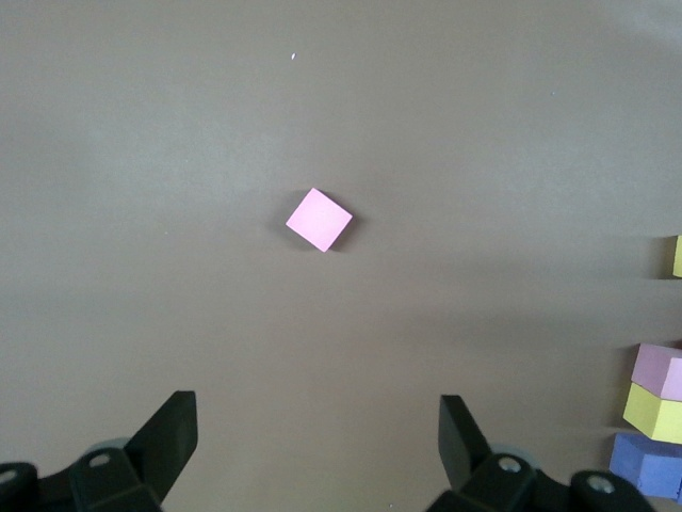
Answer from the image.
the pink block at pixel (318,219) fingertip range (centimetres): 38.8
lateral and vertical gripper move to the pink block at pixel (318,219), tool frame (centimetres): left 2.4 / up 8.3
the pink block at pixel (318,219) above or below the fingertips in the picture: above
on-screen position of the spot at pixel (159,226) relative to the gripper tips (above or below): above
